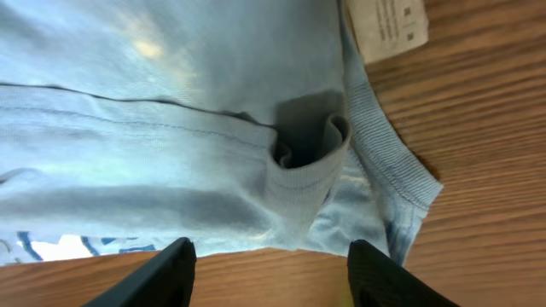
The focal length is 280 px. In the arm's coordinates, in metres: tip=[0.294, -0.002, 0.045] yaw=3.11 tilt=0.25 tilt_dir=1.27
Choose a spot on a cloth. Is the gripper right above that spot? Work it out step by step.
Cloth: at (184, 105)
Where the gripper would land: (278, 157)
Offset right in the image: about -0.036 m
Offset up in the image: about 0.034 m
Image right, in the arm's axes = (cos(yaw), sin(yaw)) = (cos(3.11), sin(3.11)) = (-1.000, 0.032)
Image up, in the arm's axes = (-sin(yaw), cos(yaw)) = (-0.032, -1.000)
Move = offset right * image right + offset up * image up = -0.036 * (-1.000, 0.032) + 0.034 * (-0.032, -1.000) = (0.035, -0.035) m
Target = tip + move = (0.294, -0.002) + (0.035, -0.035) = (0.329, -0.037) m
Length of the move = sqrt(0.035^2 + (-0.035)^2) = 0.049 m
Lined up (within 0.02 m)? 0.049 >= 0.02, so no
